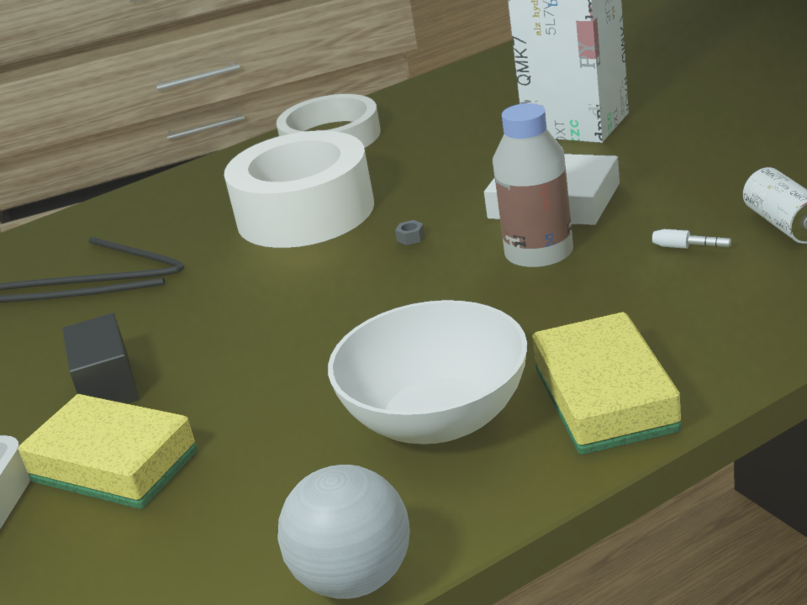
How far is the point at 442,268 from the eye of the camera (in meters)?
0.905

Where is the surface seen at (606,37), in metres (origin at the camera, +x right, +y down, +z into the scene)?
(0.168, -0.220, 1.020)

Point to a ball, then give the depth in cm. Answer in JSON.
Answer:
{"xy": [344, 531], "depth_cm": 59.1}

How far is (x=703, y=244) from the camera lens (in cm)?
86.7

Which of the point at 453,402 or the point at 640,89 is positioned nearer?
the point at 453,402

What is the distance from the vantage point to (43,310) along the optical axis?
37.23 inches

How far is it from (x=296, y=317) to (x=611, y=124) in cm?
35.2

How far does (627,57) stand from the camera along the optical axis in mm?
1203

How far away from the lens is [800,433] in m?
1.649

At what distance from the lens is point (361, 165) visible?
97.8 cm

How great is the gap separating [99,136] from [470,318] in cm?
179.9

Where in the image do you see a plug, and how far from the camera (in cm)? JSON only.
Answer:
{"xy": [686, 239], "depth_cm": 86.9}

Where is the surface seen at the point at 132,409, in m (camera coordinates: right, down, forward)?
(-0.167, 0.066, 0.759)

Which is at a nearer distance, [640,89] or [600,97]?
[600,97]

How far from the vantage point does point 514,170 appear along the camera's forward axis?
850 millimetres

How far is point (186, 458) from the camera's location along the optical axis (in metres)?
0.748

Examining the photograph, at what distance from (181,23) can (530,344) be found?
6.278ft

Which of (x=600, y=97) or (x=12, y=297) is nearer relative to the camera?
(x=12, y=297)

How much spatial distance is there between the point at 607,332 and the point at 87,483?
1.065 ft
